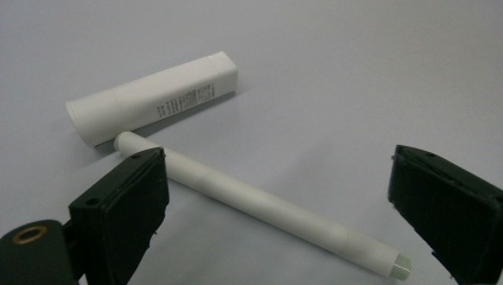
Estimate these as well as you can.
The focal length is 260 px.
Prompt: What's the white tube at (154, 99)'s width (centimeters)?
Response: 2.4 centimeters

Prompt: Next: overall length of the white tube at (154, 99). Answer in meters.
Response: 0.088 meters

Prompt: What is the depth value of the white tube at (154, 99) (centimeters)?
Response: 13.4 centimeters

